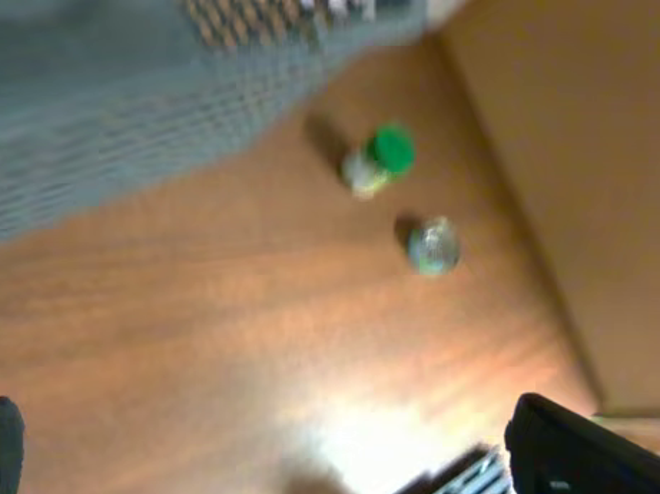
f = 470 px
### If the end effector travels 8.9 cm straight along where it's pointed, does it stop short of the basket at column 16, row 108? Write 1 for yes and 0 for no.
1

### Report the basket's offset above or below the gripper's aim line in the end effector's frame. Use a full sentence.
Seen from the wrist camera, the basket sits off the gripper axis vertically, at 4.5 cm up.

### what's the side-to-side gap from the fingers to the basket
Use a full sentence.
The side offset from the fingertips to the basket works out to 10.6 cm left.

